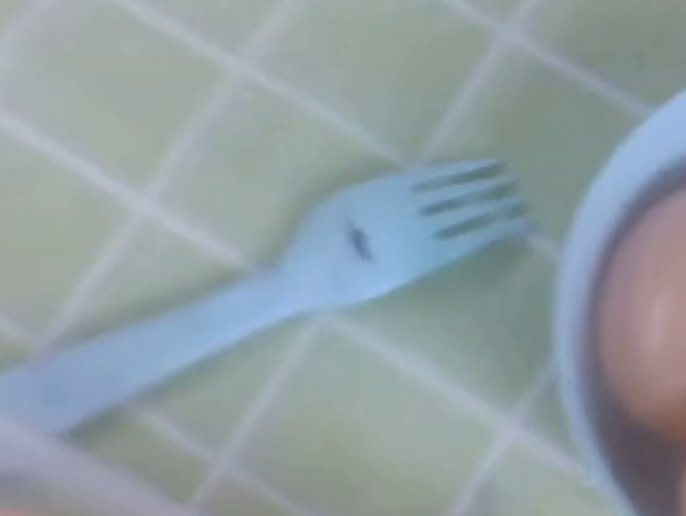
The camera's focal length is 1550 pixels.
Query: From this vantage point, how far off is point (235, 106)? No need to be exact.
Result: Roughly 368 mm.
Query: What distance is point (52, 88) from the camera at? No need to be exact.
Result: Roughly 374 mm.
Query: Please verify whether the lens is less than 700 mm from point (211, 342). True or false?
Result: True.
